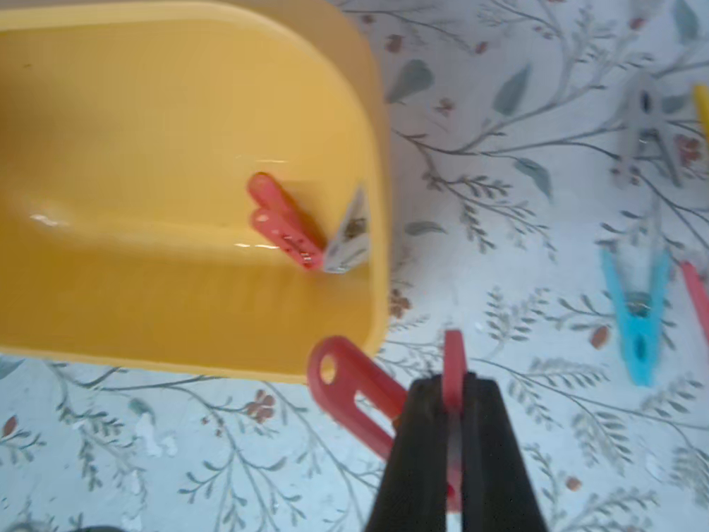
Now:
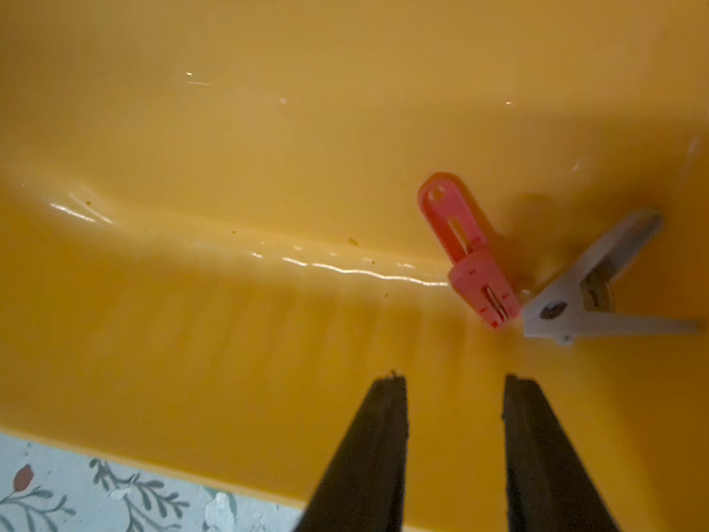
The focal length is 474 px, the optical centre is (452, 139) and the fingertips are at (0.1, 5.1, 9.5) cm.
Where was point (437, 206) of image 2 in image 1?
[258, 191]
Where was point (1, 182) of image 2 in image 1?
[10, 208]
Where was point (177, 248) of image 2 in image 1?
[116, 239]
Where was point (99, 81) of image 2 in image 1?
[74, 139]
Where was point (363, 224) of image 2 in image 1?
[232, 216]
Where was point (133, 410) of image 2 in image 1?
[86, 338]
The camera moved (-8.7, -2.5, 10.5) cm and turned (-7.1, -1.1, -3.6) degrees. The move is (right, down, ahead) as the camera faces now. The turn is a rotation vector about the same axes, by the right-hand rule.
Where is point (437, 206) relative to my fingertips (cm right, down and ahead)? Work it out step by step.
In image 1: (258, 191)
Lens distortion: small
With the camera's turn undone = (258, 191) rotated by (7.1, 1.1, 3.6) degrees = (268, 120)
Parallax in x = 268 − 437 = -169 px
Pixels from centre = 268 − 452 = -184 px
Depth = (focal length × move right − pixels from centre × move ahead) ÷ parallax = (474 × (-8.7) − (-184) × 10.5) ÷ (-169) = (-4123.8 − (-1932)) ÷ (-169) = -2191.8 ÷ (-169) = 13.0 cm
Right of the camera = (x − centre x) × depth ÷ focal length = (437 − 452) × 13.0 ÷ 474 = -0.4 cm
Down from the camera = (y − centre y) × depth ÷ focal length = (206 − 139) × 13.0 ÷ 474 = 1.8 cm
From the fingertips = (right, down, depth) − fingertips = (-0.4, 1.8, 13.0) − (0.1, 5.1, 9.5) = (-0.5, -3.3, 3.5) cm
Would the fingertips close on that exact spot? no
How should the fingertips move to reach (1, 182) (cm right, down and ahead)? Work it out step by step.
In image 1: (10, 208)
Lens distortion: small
With the camera's turn undone = (10, 208) rotated by (7.1, 1.1, 3.6) degrees = (28, 121)
Parallax in y = 121 − 182 = -61 px
Pixels from centre = 121 − 139 = -18 px
Depth = (focal length × move down − pixels from centre × move ahead) ÷ parallax = (474 × (-2.5) − (-18) × 10.5) ÷ (-61) = (-1185 − (-189)) ÷ (-61) = -996 ÷ (-61) = 16.3 cm
Right of the camera = (x − centre x) × depth ÷ focal length = (1 − 452) × 16.3 ÷ 474 = -15.5 cm
Down from the camera = (y − centre y) × depth ÷ focal length = (182 − 139) × 16.3 ÷ 474 = 1.5 cm
From the fingertips = (right, down, depth) − fingertips = (-15.5, 1.5, 16.3) − (0.1, 5.1, 9.5) = (-15.6, -3.6, 6.8) cm
Would the fingertips close on that exact spot? no
